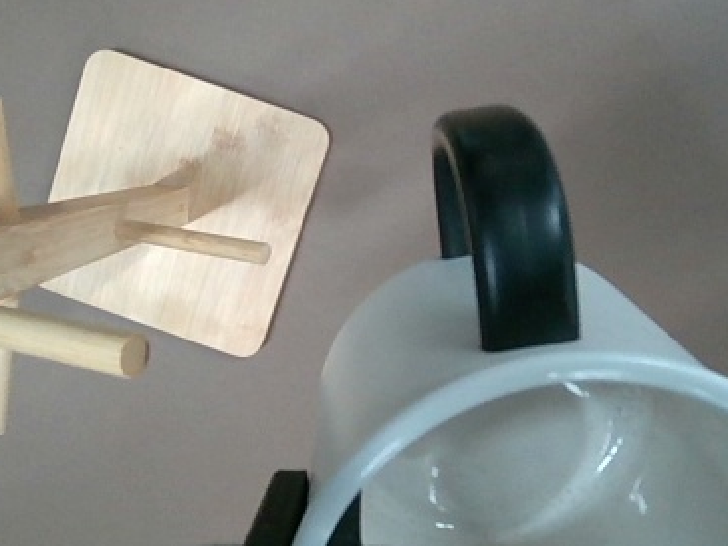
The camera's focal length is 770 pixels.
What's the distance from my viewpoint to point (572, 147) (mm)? 481 mm, roughly.
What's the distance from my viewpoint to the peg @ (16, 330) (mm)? 176 mm, roughly.
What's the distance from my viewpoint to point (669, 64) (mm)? 469 mm, roughly.
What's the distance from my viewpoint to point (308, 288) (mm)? 506 mm, roughly.
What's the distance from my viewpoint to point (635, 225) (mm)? 487 mm, roughly.
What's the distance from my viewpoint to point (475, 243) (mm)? 120 mm, roughly.
